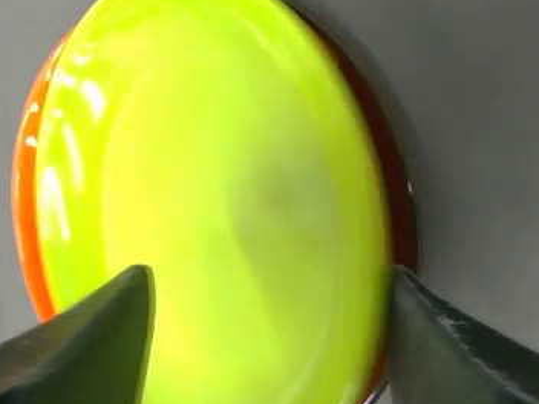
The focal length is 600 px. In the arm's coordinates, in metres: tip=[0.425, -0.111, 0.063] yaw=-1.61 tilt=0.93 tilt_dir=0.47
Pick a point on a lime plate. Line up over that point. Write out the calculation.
Lime plate: at (235, 222)
Spot straight below the gripper: (301, 265)
Error right in the image ≈ -0.024 m
Error up in the image ≈ 0.009 m
Image right, in the arm's axes = (cos(yaw), sin(yaw)) = (cos(-1.61), sin(-1.61)) = (-0.039, -0.999)
Image up, in the arm's axes = (-sin(yaw), cos(yaw)) = (0.999, -0.039)
Move = error right · image right + error up · image up = -0.024 · (-0.039, -0.999) + 0.009 · (0.999, -0.039) = (0.010, 0.024) m
New position = tip + move = (0.425, -0.111) + (0.010, 0.024) = (0.435, -0.087) m
Distance to move = √(0.010² + 0.024²) = 0.026 m
Lined up before the move (within 0.02 m)? 0.026 ≥ 0.02, so no
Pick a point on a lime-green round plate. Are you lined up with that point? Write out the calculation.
Lime-green round plate: at (222, 175)
Spot straight below the gripper: (301, 265)
Error right in the image ≈ -0.028 m
Error up in the image ≈ 0.024 m
Image right, in the arm's axes = (cos(yaw), sin(yaw)) = (cos(-1.61), sin(-1.61)) = (-0.039, -0.999)
Image up, in the arm's axes = (-sin(yaw), cos(yaw)) = (0.999, -0.039)
Move = error right · image right + error up · image up = -0.028 · (-0.039, -0.999) + 0.024 · (0.999, -0.039) = (0.025, 0.027) m
New position = tip + move = (0.425, -0.111) + (0.025, 0.027) = (0.450, -0.084) m
Distance to move = √(0.025² + 0.027²) = 0.037 m
Lined up (within 0.02 m)? 0.037 ≥ 0.02, so no
